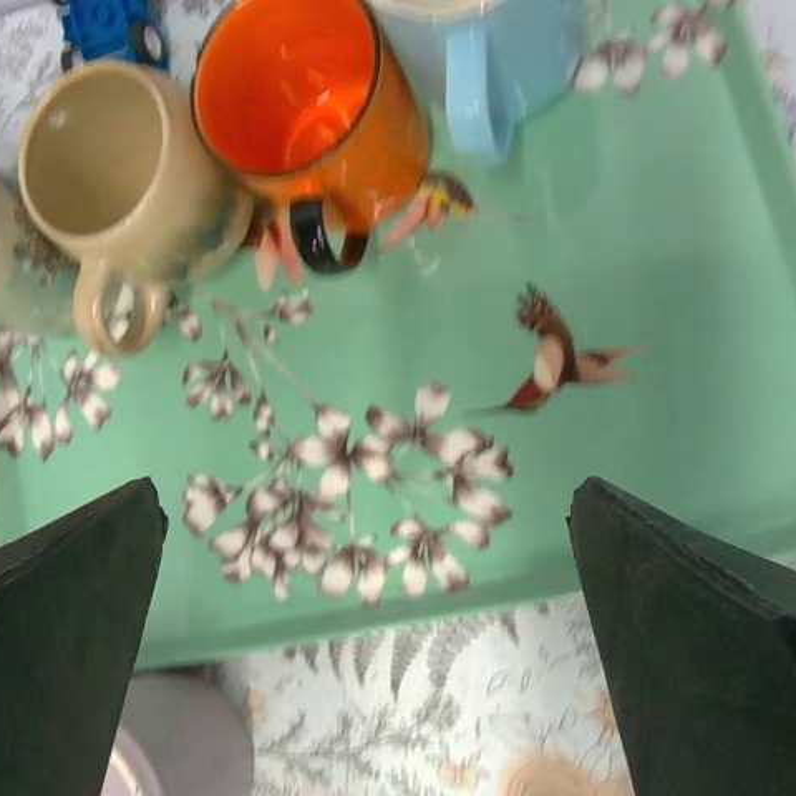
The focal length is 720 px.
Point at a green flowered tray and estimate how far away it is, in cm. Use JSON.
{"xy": [368, 418], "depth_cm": 35.9}
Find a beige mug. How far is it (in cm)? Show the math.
Pixel: (153, 236)
Opposite edges: (56, 86), (177, 284)
Size in the image = sqrt((177 - 56)**2 + (284 - 86)**2) = 232 px
Physical size ~ 10.5 cm
Depth = focal length * physical size / size in the image = 720 * 10.5 / 232 = 32.6 cm
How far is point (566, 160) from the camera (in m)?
0.335
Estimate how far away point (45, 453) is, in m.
0.430
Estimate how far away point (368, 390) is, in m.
0.360
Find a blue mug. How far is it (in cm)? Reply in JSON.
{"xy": [486, 50], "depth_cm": 26.3}
